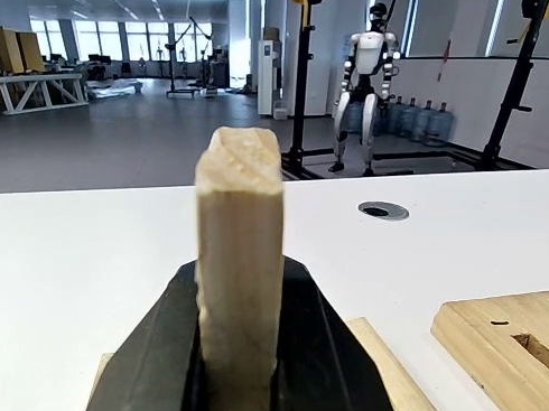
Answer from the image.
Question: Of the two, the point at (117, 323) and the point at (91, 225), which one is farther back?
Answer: The point at (91, 225).

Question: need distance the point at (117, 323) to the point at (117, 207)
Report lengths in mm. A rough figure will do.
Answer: Approx. 221 mm.

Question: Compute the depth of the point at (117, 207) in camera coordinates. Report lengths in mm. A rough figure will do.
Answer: Approx. 417 mm.

